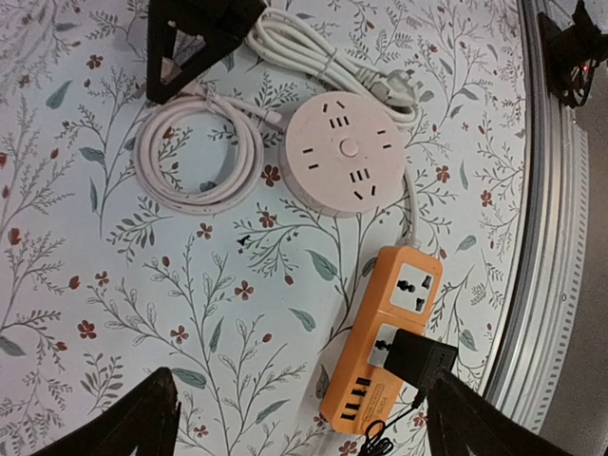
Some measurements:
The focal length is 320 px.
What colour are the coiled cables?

The coiled cables are white.

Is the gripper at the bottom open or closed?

The gripper is open.

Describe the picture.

A table with a floral covering holds an orange power strip with a black plug-like block on it, a round white device with sockets, and coiled white cables, with dark gripper fingers at the bottom edge.

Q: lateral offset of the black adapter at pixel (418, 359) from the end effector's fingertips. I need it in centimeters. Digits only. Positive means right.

7.9

